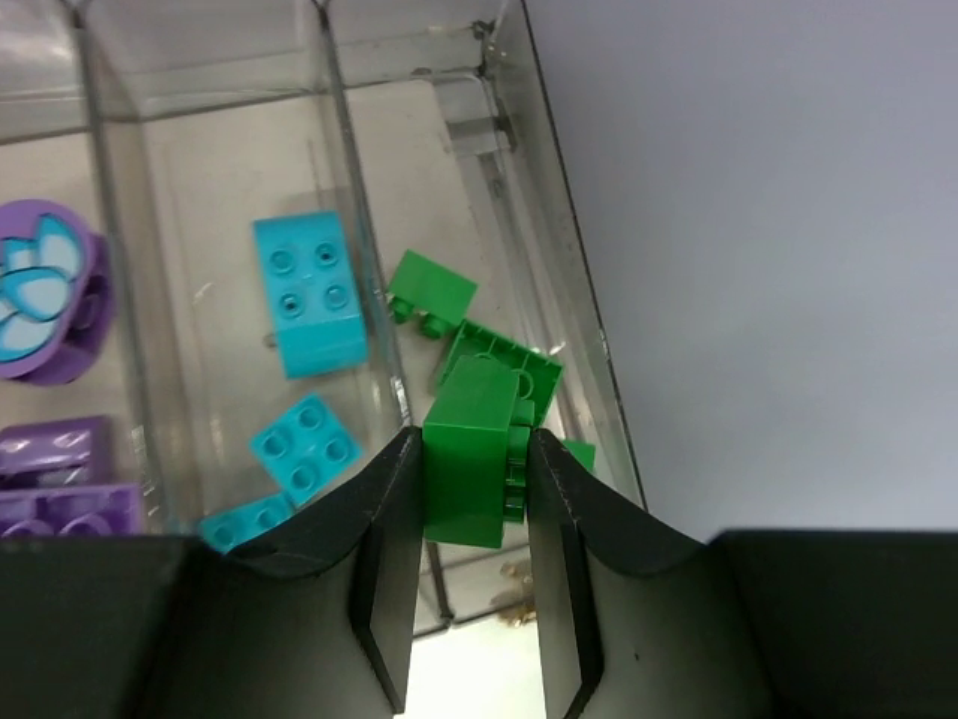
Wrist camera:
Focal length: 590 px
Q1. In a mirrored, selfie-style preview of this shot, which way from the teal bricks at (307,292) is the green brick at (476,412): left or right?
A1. left

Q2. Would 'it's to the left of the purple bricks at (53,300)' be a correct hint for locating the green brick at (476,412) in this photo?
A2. no

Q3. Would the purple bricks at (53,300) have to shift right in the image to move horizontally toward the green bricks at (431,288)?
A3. yes

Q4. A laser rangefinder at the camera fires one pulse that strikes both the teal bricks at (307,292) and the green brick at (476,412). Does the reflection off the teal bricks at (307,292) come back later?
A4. yes

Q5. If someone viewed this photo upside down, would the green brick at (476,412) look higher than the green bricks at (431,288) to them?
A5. yes

